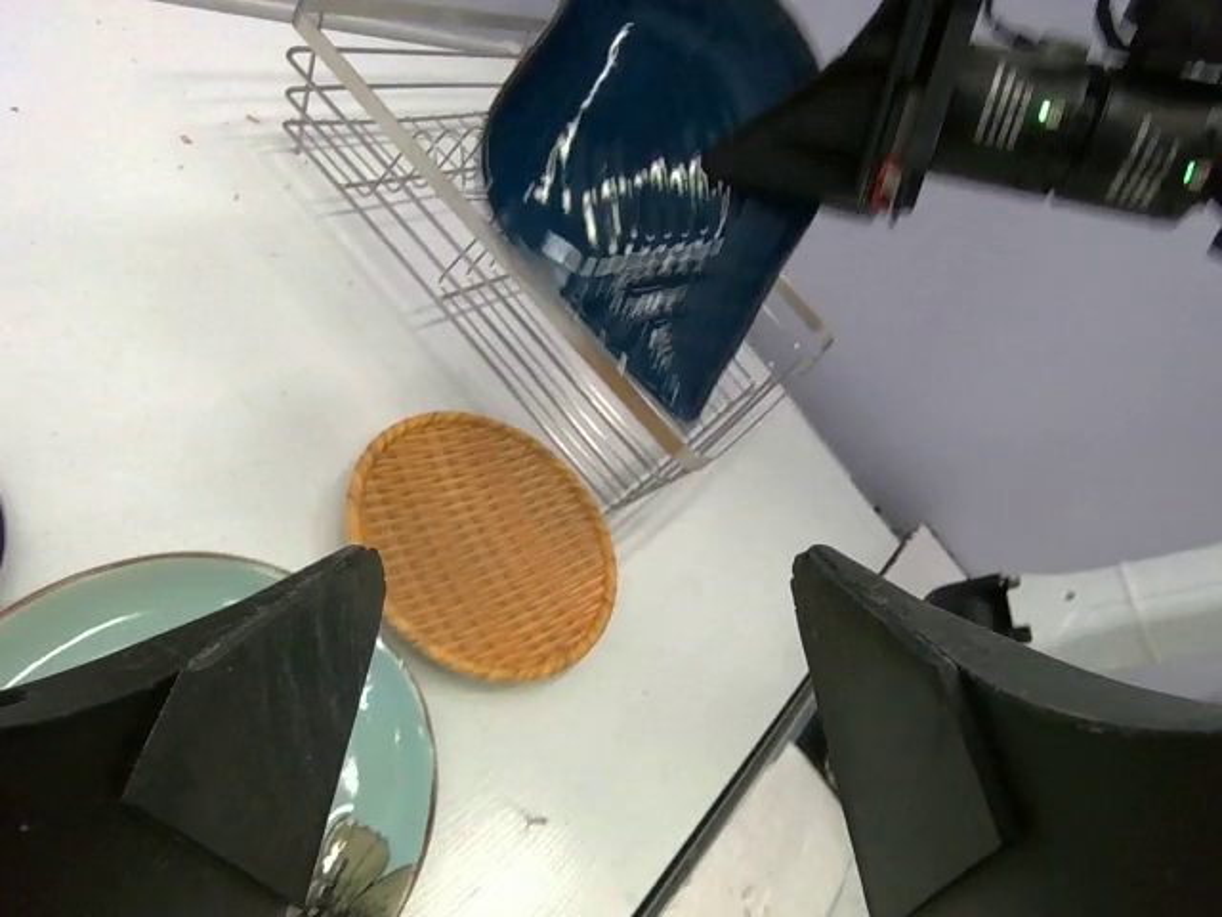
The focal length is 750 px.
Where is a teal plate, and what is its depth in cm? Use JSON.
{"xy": [96, 612], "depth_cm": 30.7}
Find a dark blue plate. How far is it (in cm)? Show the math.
Position in the image: (663, 258)
Endpoints: (508, 82), (793, 248)
Apparent size = sqrt((793 - 508)^2 + (248 - 82)^2) = 330 px
Actual size ≈ 14.7 cm
Depth = focal length * actual size / apparent size = 750 * 14.7 / 330 = 33.4 cm
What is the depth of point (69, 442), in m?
0.351
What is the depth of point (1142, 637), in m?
0.451
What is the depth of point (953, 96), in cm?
29.3
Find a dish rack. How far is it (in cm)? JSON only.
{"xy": [554, 367], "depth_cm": 60.2}
